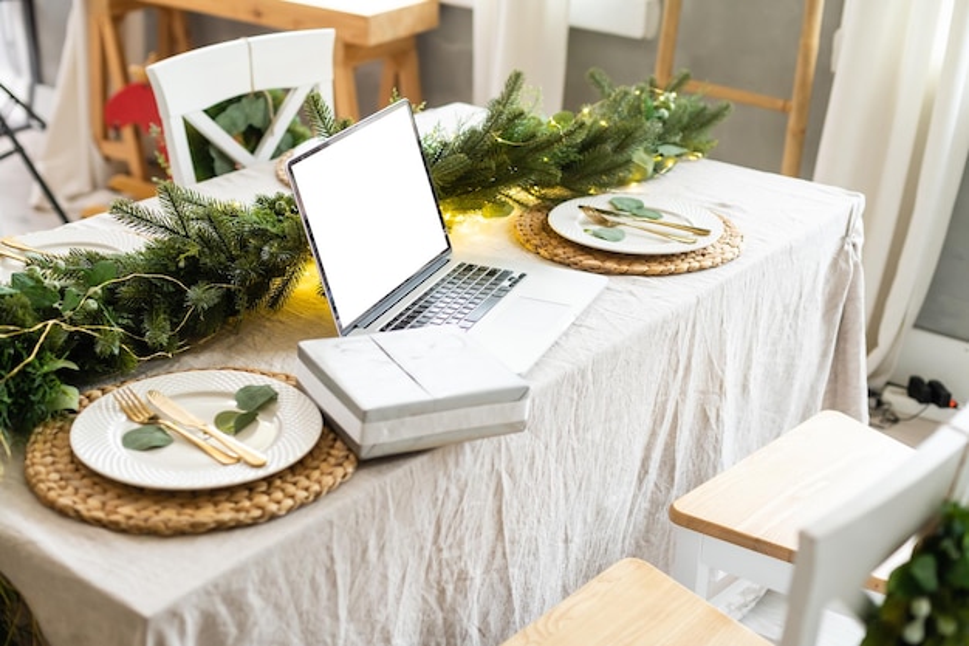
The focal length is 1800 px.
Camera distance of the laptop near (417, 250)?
~2.24 metres.
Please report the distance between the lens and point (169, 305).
~2.08 metres.
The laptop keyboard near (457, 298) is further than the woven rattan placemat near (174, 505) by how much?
~0.44 metres.
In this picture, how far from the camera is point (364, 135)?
~2.15 metres.
